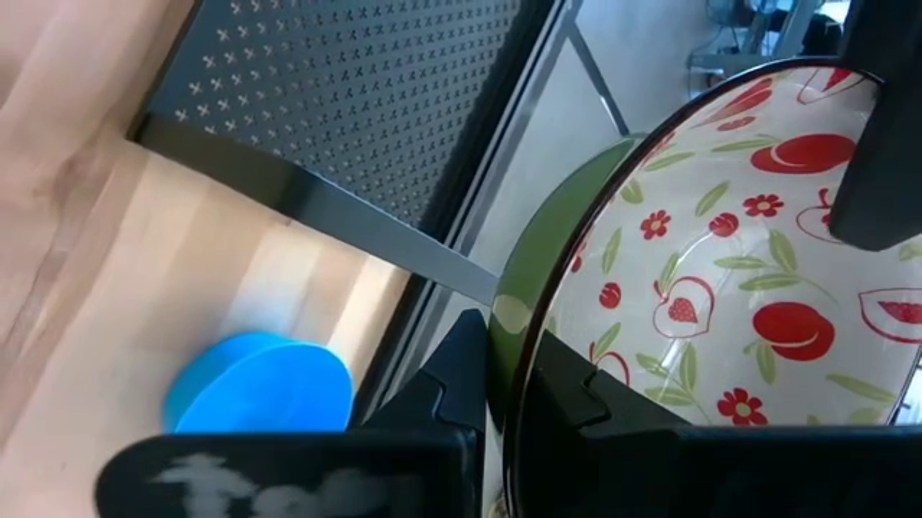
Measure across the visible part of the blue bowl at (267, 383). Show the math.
Physical size: about 10.5 cm
Edge pixels: (175, 382), (350, 382)
Apparent size = 350 - 175 = 175 px
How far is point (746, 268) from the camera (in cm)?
13.2
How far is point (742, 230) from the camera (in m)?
0.128
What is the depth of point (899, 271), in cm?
12.1
